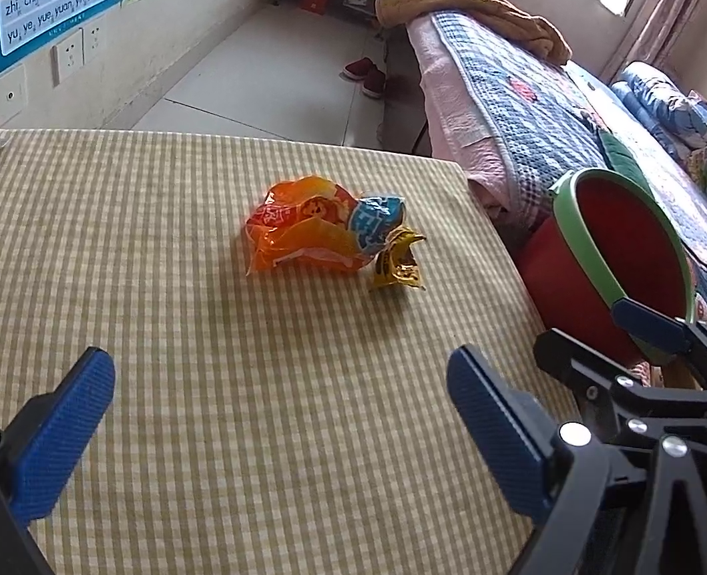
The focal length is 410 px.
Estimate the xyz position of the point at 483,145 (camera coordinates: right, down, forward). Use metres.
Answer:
(0.197, -0.199, 0.557)

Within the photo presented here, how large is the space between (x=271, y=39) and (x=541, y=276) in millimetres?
1673

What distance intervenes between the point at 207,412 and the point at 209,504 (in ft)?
0.201

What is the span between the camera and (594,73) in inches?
93.96

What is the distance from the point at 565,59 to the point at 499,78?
2.947ft

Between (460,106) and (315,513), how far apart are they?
679mm

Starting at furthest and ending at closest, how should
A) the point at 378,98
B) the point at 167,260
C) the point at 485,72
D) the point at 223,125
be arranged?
the point at 378,98, the point at 223,125, the point at 485,72, the point at 167,260

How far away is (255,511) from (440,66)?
90.9 cm

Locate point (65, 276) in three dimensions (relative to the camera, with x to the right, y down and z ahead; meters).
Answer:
(-0.207, -0.003, 0.245)

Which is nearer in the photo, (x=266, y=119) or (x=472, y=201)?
(x=472, y=201)

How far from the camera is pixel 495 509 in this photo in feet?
0.911

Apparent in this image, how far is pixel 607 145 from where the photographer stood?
2.749 feet

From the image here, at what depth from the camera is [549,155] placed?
55.9cm

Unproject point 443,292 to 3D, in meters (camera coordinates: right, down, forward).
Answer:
(0.086, 0.006, 0.386)

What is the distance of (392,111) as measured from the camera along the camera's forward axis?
50.36 inches

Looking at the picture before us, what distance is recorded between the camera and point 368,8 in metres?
1.999

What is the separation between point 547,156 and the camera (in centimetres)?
55.3

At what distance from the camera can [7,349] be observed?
19.9 centimetres

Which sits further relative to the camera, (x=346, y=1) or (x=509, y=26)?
(x=346, y=1)

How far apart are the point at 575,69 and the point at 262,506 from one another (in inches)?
82.06

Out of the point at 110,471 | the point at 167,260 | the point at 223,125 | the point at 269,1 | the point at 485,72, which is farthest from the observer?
the point at 269,1

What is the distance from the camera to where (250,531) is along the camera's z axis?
21.1cm

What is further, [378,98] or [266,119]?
[378,98]
